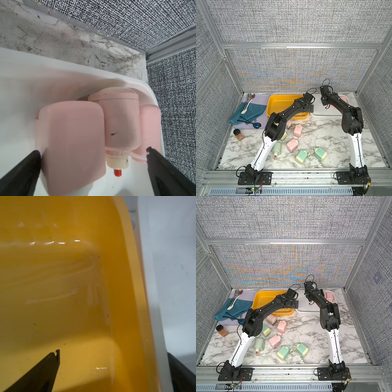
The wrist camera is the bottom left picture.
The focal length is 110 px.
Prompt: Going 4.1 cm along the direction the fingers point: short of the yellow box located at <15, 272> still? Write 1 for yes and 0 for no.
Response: 1

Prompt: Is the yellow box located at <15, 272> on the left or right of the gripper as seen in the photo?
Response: left

